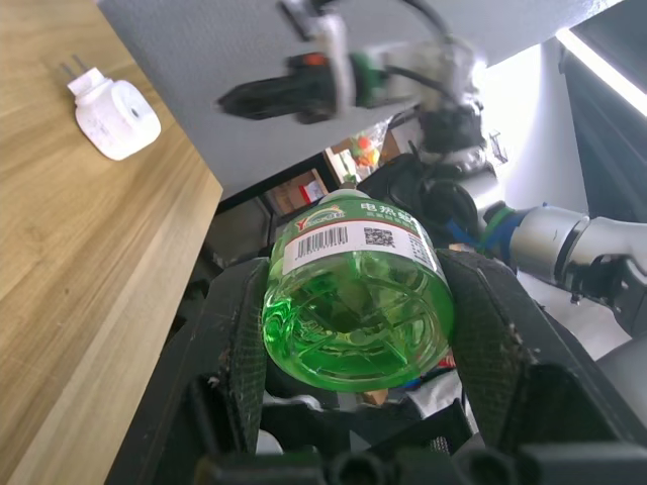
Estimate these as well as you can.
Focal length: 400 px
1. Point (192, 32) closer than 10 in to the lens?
No
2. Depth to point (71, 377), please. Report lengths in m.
0.248 m from the camera.
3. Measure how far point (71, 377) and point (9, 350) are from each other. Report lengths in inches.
Best guess: 1.6 in.
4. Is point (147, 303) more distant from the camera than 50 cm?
No
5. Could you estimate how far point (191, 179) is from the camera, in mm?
Approximately 507 mm.
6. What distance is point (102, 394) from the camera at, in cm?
Looks like 26.1 cm.
